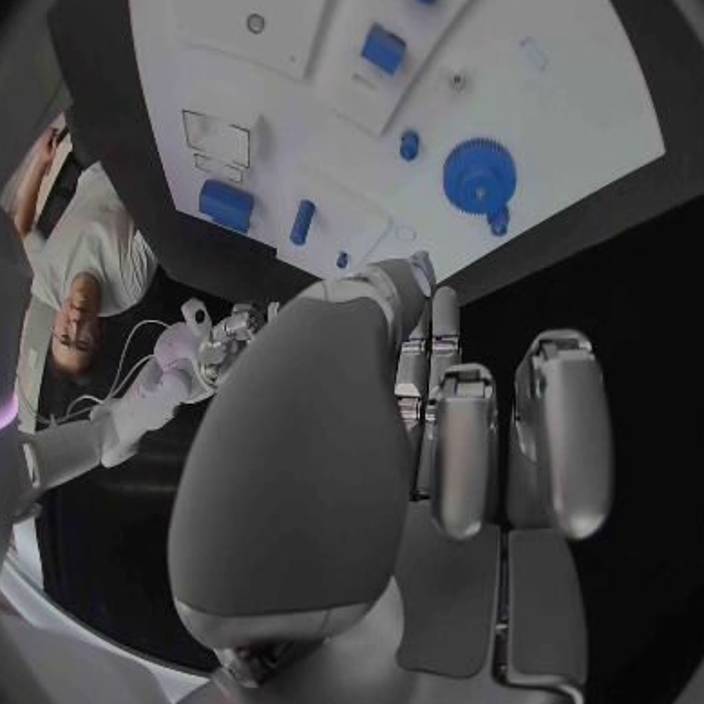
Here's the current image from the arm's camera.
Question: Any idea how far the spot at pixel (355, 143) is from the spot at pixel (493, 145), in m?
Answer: 0.110 meters

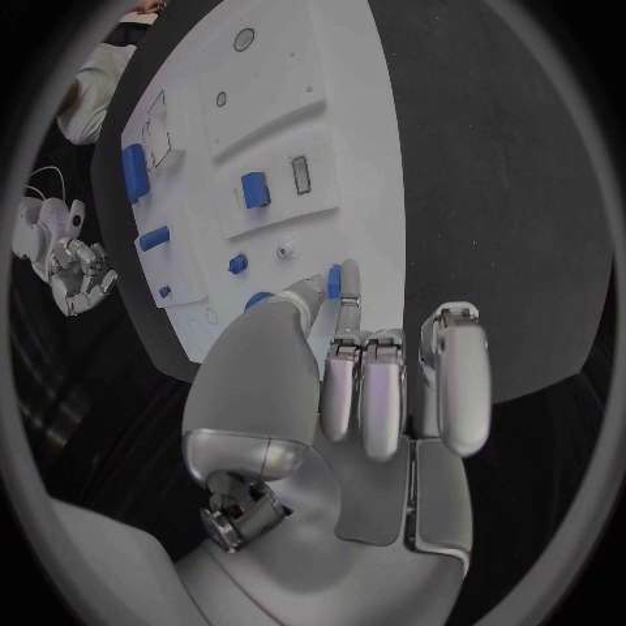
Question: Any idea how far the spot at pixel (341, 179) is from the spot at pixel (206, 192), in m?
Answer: 0.141 meters

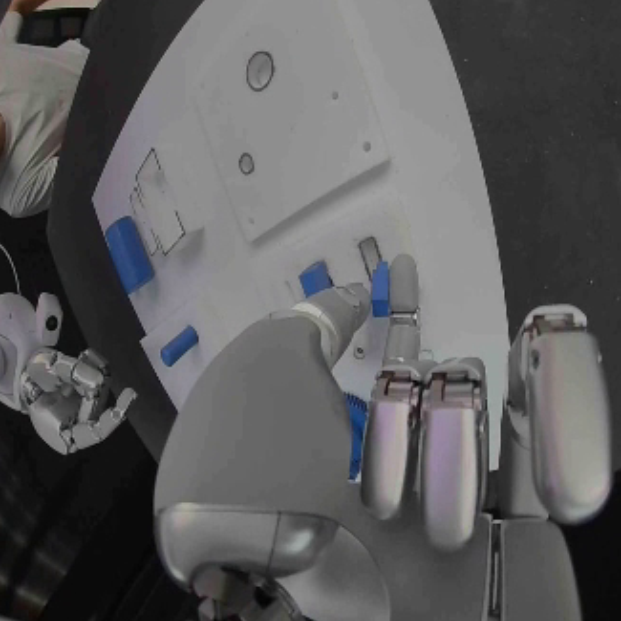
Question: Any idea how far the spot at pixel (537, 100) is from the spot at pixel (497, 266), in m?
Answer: 0.088 meters

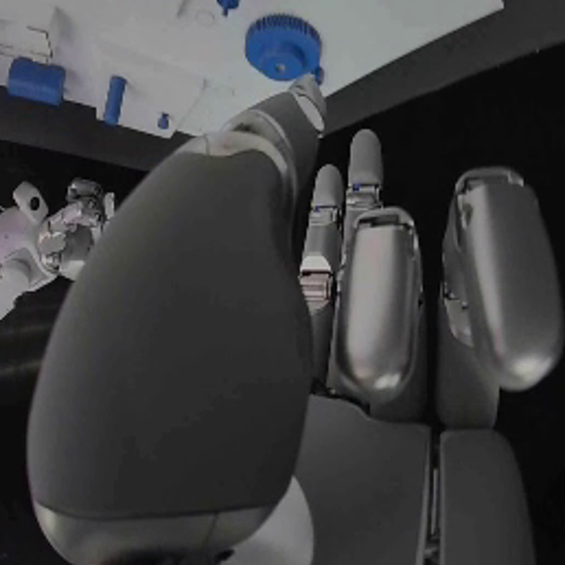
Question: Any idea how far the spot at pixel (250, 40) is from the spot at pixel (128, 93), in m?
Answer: 0.157 meters

